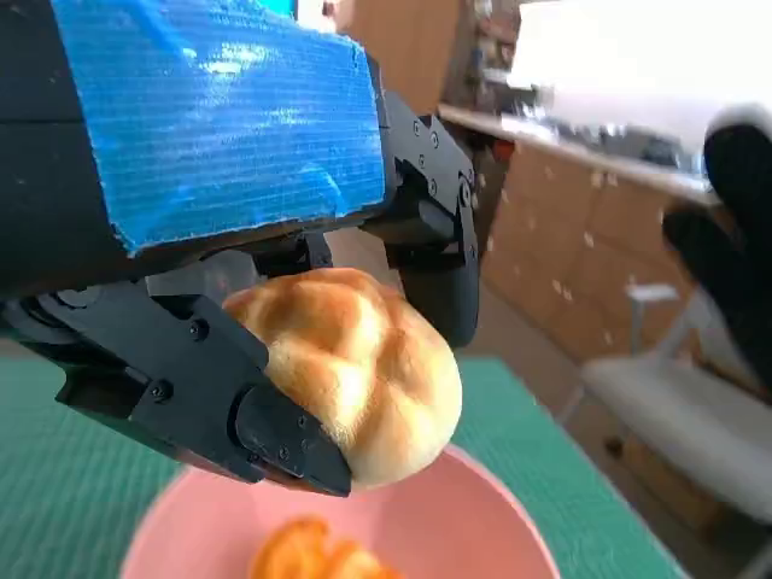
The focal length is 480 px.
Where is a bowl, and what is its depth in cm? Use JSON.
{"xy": [449, 524], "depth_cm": 28.9}
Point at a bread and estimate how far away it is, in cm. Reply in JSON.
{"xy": [357, 356], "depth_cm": 12.3}
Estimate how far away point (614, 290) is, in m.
1.797
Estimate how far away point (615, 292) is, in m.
1.791
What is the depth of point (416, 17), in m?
3.105
